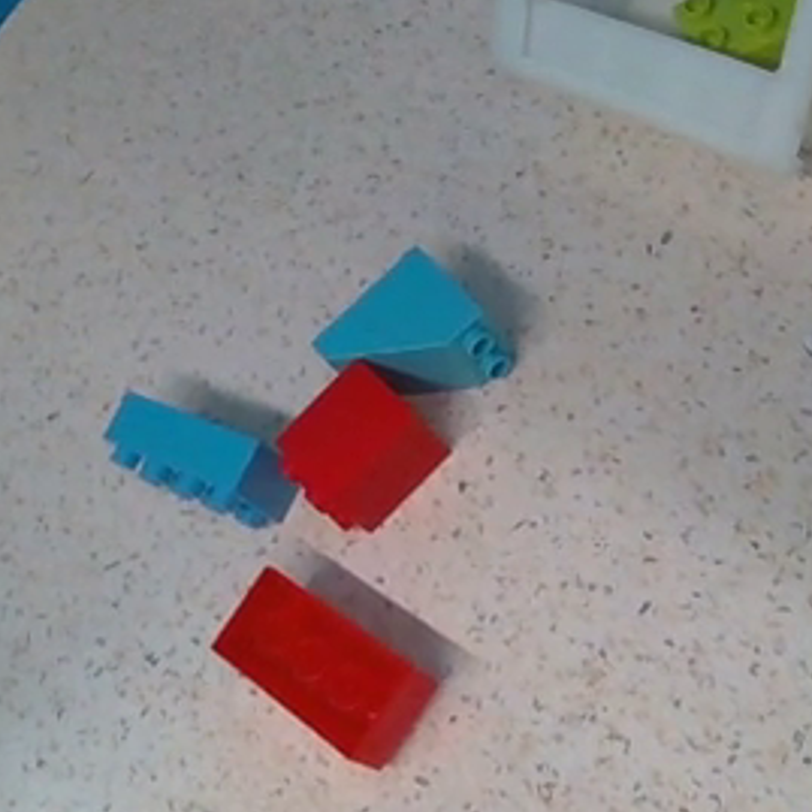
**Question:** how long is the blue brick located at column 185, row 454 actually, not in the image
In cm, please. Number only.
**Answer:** 6.8

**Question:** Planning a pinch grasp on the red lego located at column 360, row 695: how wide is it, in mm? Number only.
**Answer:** 31

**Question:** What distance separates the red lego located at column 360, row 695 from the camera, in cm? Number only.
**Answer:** 34.0

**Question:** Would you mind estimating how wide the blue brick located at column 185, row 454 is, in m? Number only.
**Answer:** 0.026

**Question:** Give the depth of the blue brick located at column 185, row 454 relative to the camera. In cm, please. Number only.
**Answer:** 39.2

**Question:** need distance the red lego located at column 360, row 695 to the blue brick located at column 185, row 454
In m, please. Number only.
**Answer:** 0.105

